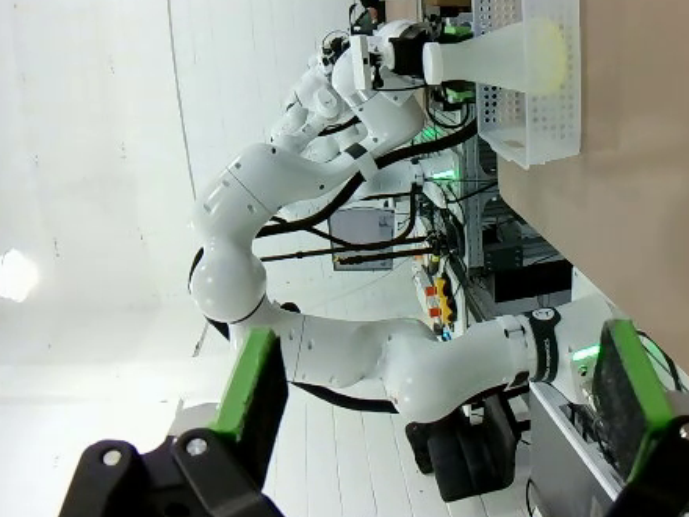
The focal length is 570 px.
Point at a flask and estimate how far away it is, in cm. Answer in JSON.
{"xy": [520, 54], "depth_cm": 64.8}
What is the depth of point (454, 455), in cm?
265.8
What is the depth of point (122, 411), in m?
3.35
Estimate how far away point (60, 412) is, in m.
3.26
